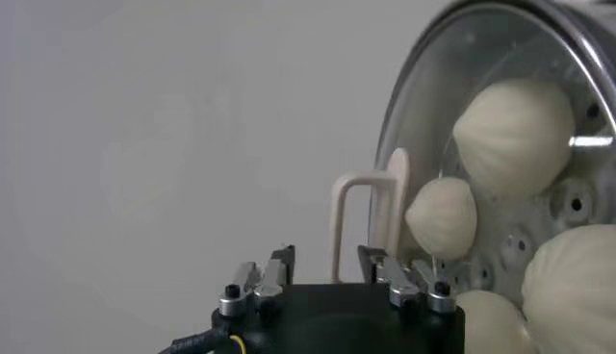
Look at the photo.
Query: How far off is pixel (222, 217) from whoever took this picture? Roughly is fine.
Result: 51 centimetres.
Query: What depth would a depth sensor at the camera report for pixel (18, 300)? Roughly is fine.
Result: 52 centimetres.
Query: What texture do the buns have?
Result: Smooth with pleated folds
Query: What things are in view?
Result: Pale buns, a clear lid with a metal rim, a light handle, a perforated metal surface, a black gripper
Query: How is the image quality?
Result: The image is slightly soft and grainy, with dull, even lighting.
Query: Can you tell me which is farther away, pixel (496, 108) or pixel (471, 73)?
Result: Pixel (471, 73).
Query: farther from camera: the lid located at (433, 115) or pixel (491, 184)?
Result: The lid located at (433, 115).
